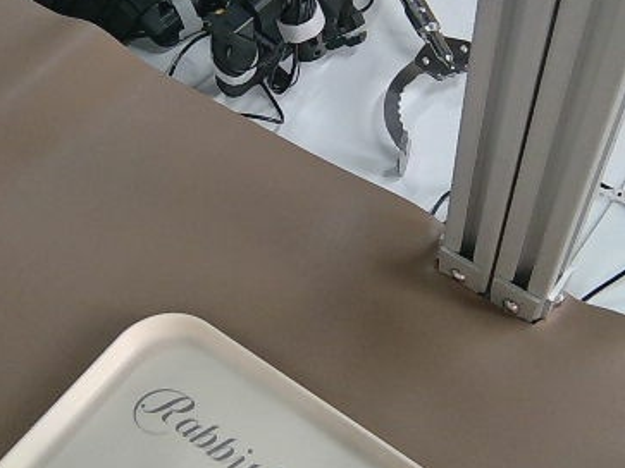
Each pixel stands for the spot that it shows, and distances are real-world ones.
distance from the point at 350,360 to the point at 562,136 is roughly 6.7 inches
Depth-wise, of the point at 357,367 and the point at 12,92, the nearer is the point at 357,367.
As far as I can tell, the point at 562,136 is 13.2 inches from the camera.
The distance from the camera to the point at 350,360 comes out to 17.1 inches.
The point at 334,190 lies at roughly 19.7 inches from the camera.
